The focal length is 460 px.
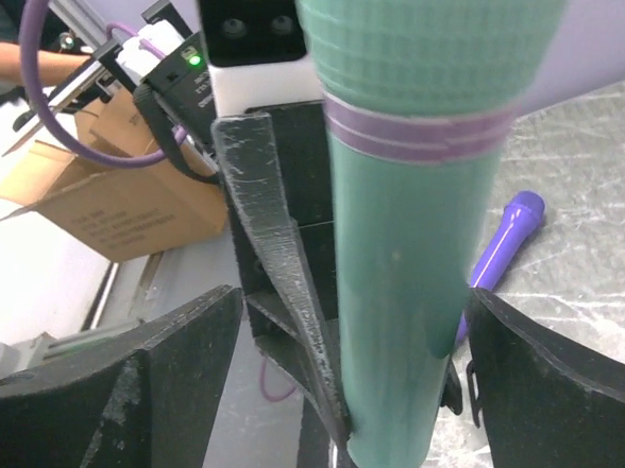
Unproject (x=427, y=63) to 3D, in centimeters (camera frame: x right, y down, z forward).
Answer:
(1.7, -2.5, 6.7)

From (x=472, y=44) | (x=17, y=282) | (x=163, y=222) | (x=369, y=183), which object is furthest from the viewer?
(x=17, y=282)

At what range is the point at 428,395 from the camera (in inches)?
5.21

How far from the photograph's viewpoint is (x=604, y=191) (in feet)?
1.837

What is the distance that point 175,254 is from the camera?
1.033 meters

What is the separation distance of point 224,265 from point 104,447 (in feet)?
2.773

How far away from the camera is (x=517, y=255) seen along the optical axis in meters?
0.577

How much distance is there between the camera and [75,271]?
8.056 ft

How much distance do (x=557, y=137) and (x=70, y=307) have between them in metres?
2.402

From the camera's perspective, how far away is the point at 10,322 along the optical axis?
2.221 metres

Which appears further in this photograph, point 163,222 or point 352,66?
point 163,222

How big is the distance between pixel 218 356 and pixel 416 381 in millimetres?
54

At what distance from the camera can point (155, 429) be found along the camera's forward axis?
0.093m

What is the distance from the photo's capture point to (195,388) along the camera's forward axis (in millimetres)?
113

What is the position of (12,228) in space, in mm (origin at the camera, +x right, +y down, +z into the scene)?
(-1380, -24, 2304)

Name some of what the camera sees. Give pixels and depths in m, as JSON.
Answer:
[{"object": "purple microphone", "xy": [505, 238], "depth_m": 0.559}]

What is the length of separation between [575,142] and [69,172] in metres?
1.054
